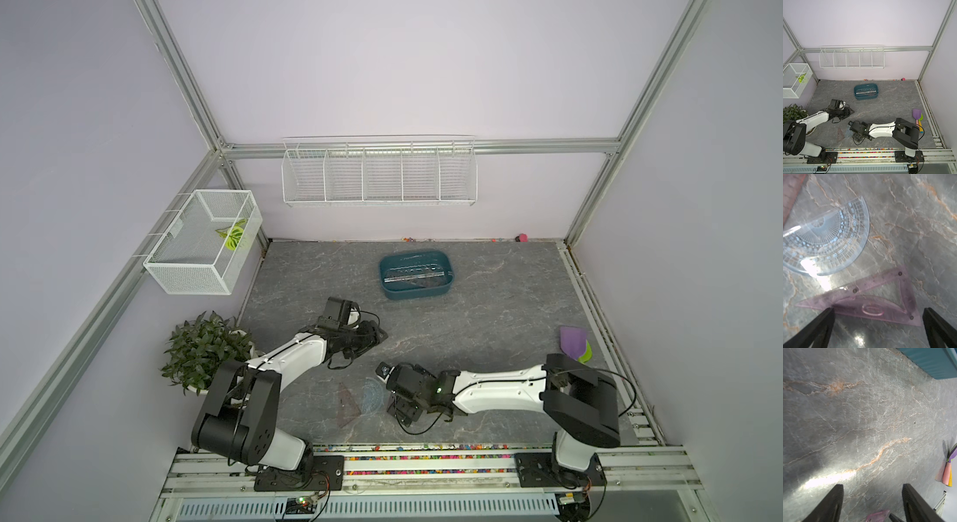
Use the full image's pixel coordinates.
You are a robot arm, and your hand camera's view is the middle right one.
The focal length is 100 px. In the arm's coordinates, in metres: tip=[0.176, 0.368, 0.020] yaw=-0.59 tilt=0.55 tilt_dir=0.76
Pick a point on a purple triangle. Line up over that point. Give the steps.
Purple triangle: pixel (873, 294)
Spot straight below the gripper: (877, 309)
Offset right in the picture ≈ -0.003 m
Offset up in the picture ≈ 0.015 m
Picture right, in the arm's axes = (cos(yaw), sin(yaw)) = (cos(-0.59), sin(-0.59)) = (0.831, -0.556)
Picture up, in the arm's axes = (-sin(yaw), cos(yaw)) = (0.556, 0.831)
Move = offset right · picture right + offset up · picture up = -0.003 · (0.831, -0.556) + 0.015 · (0.556, 0.831) = (0.006, 0.014) m
Goal = tip + move = (0.176, 0.368) + (0.006, 0.014) = (0.182, 0.382) m
Distance to move = √(0.006² + 0.014²) = 0.015 m
Already lined up (within 0.02 m)? 0.015 < 0.02, so yes
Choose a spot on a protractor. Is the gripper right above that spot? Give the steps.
Protractor: pixel (819, 238)
Spot straight below the gripper: (877, 309)
Offset right in the picture ≈ -0.061 m
Offset up in the picture ≈ 0.069 m
Picture right, in the arm's axes = (cos(yaw), sin(yaw)) = (cos(-0.59), sin(-0.59)) = (0.831, -0.556)
Picture up, in the arm's axes = (-sin(yaw), cos(yaw)) = (0.556, 0.831)
Move = offset right · picture right + offset up · picture up = -0.061 · (0.831, -0.556) + 0.069 · (0.556, 0.831) = (-0.012, 0.091) m
Goal = tip + move = (0.176, 0.368) + (-0.012, 0.091) = (0.164, 0.459) m
Distance to move = √((-0.012)² + 0.091²) = 0.092 m
Lined up (within 0.02 m)? 0.092 ≥ 0.02, so no
